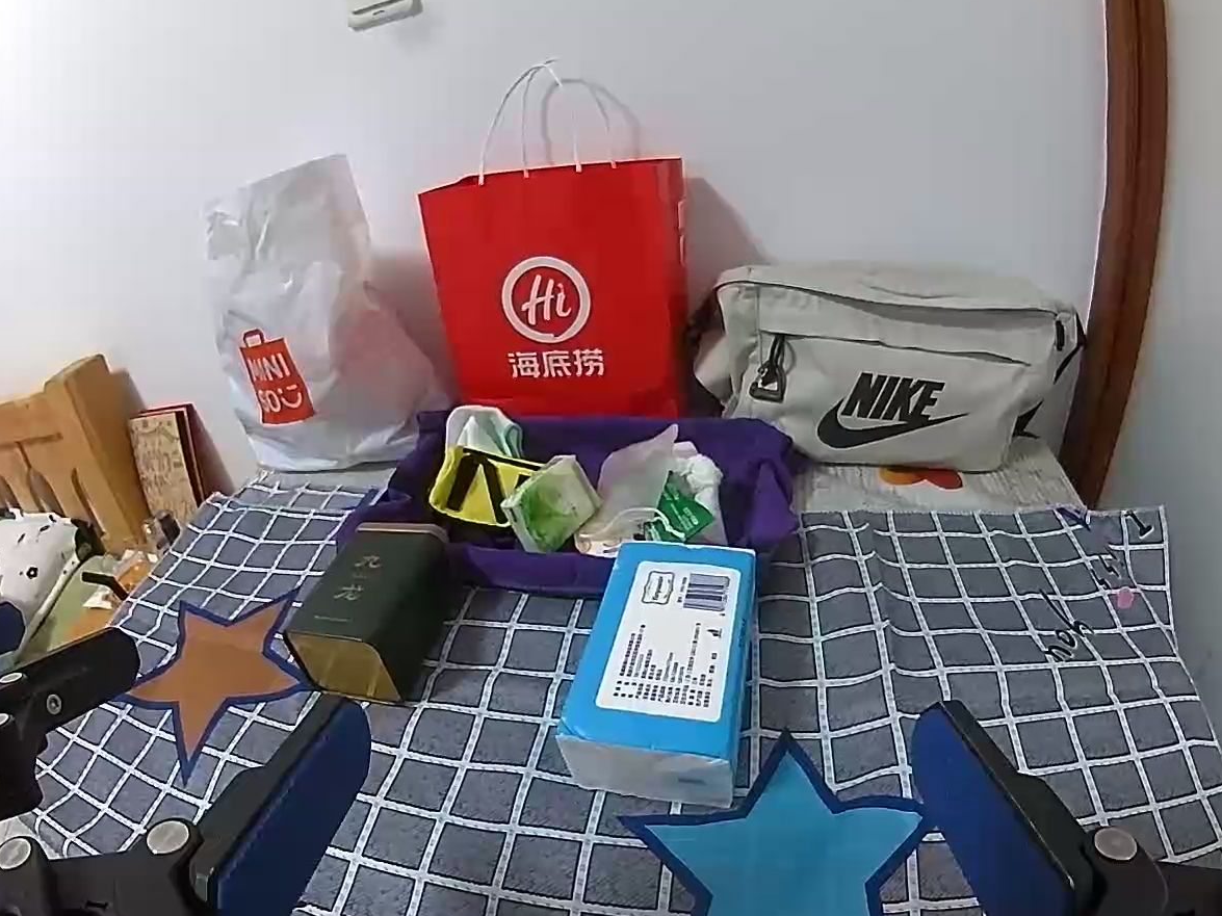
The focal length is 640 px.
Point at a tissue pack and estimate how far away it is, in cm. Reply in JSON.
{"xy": [649, 723], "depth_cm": 30.6}
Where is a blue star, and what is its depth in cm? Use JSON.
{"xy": [787, 873], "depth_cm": 28.0}
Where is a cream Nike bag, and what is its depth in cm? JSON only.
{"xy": [863, 362], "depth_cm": 53.2}
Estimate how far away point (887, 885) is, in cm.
26.4
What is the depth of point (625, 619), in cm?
36.5
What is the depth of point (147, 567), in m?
0.757
